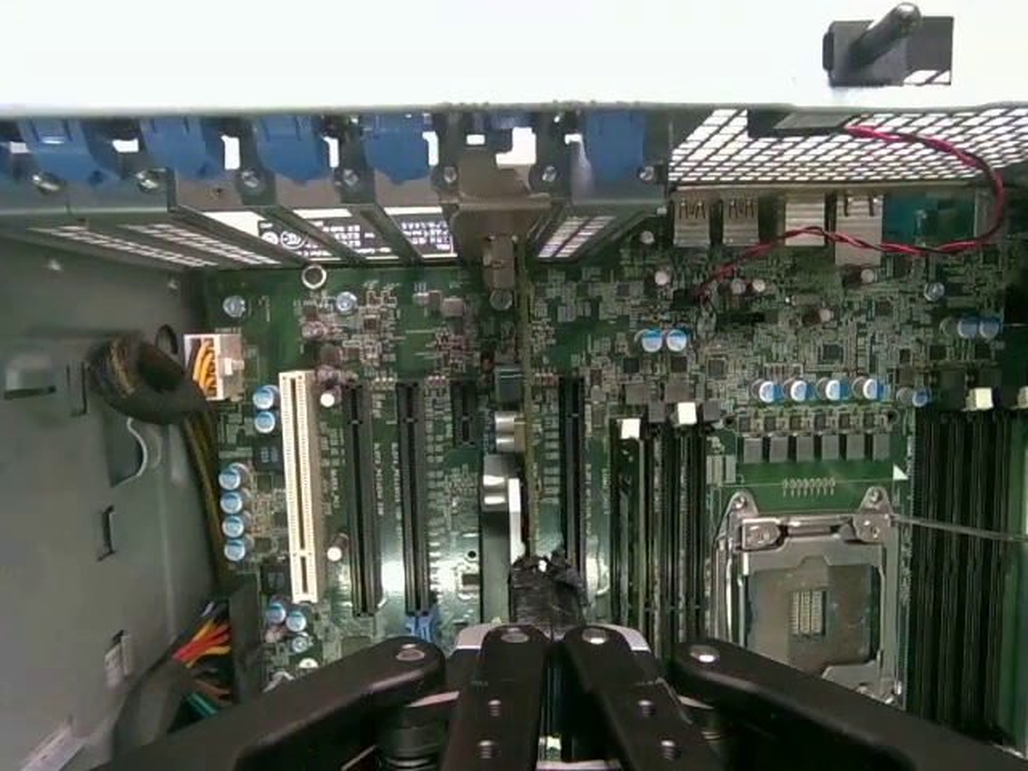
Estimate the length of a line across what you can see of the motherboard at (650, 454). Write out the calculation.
Physical span ≈ 31.2 cm
Opposite edges: (220, 435), (1008, 470)
Apparent span = sqrt((1008 - 220)^2 + (470 - 435)^2) = 789 px
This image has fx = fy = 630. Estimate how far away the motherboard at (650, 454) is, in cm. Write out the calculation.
Distance = focal length * physical span / apparent span = 630 * 31.2 / 789 = 24.9 cm
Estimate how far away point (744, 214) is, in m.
0.23
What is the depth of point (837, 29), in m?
0.09
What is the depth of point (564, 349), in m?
0.24
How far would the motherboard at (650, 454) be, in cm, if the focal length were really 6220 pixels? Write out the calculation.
Distance = focal length * physical span / apparent span = 6220 * 31.2 / 789 = 246.0 cm
